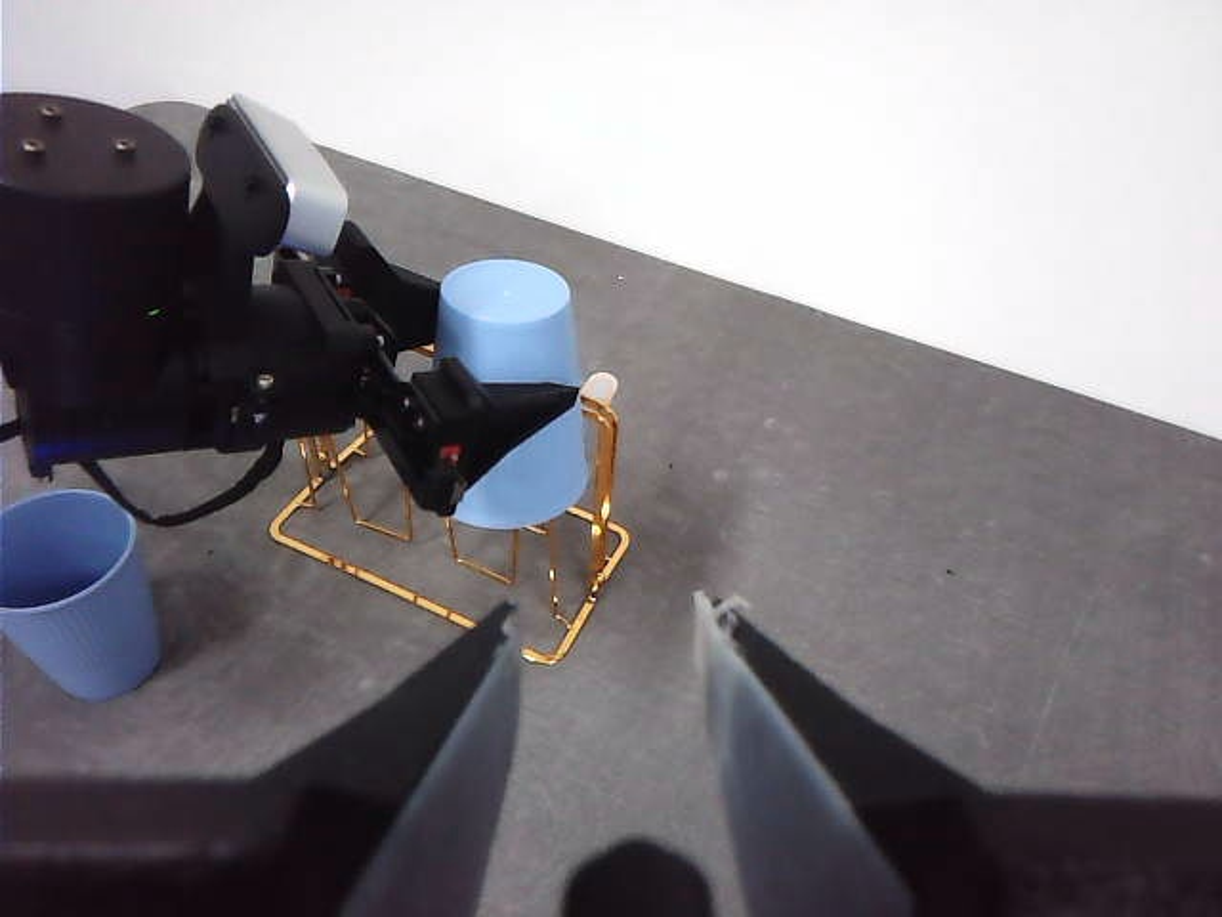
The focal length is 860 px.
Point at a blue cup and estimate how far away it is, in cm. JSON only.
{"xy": [79, 616], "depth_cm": 43.8}
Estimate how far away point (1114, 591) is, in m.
0.646
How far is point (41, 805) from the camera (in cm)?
5.4
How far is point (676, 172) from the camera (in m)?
0.842
